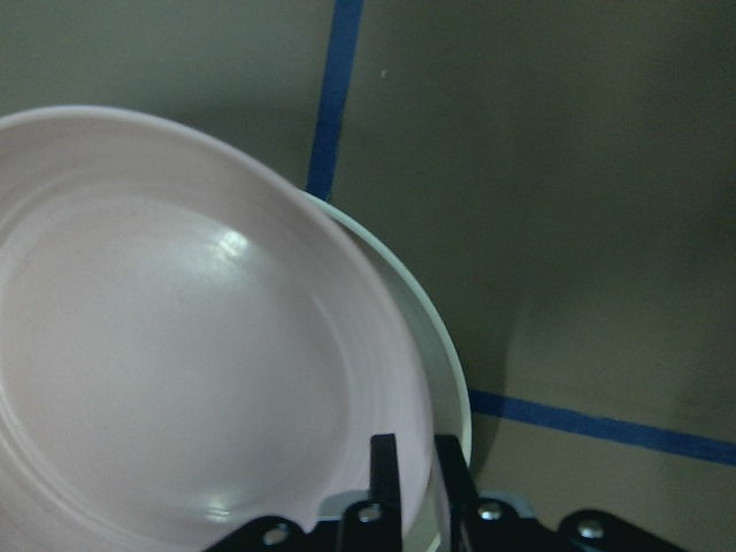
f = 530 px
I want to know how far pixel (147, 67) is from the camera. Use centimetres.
20.6 centimeters.

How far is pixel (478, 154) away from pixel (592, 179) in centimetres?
I'd say 4.3 centimeters.

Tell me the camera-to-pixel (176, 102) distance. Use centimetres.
Looks like 20.8 centimeters.

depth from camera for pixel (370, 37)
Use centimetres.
I'd say 19.4 centimeters.

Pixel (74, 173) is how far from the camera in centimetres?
Looks like 18.8 centimeters.

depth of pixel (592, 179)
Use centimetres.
Depth: 19.7 centimeters.

